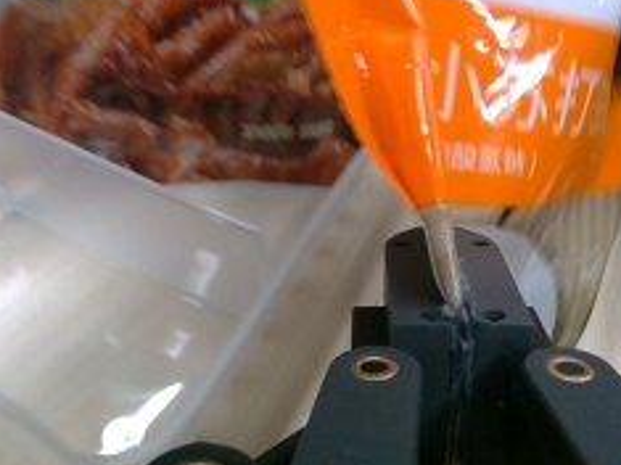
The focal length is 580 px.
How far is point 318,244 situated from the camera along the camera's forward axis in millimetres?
280

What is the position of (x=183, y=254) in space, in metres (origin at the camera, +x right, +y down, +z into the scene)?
(-0.047, 0.009, 0.227)

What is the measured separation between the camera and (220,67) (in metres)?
0.238

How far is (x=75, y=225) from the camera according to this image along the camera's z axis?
0.252 m

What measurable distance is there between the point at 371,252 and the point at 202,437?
0.381ft

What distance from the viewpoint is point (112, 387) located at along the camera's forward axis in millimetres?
221

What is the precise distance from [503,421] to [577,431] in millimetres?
22

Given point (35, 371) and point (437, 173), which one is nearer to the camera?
point (437, 173)

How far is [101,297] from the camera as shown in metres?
0.245

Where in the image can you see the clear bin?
(25, 307)

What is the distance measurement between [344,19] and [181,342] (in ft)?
0.574

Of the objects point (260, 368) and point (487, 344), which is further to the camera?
point (260, 368)

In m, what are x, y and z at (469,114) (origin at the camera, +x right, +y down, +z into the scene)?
(0.027, -0.020, 0.094)

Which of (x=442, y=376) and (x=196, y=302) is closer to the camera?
(x=442, y=376)

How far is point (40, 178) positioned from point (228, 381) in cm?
10.7

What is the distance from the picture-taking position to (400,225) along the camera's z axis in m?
0.296

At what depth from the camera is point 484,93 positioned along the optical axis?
94 mm

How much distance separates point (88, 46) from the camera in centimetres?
22.6
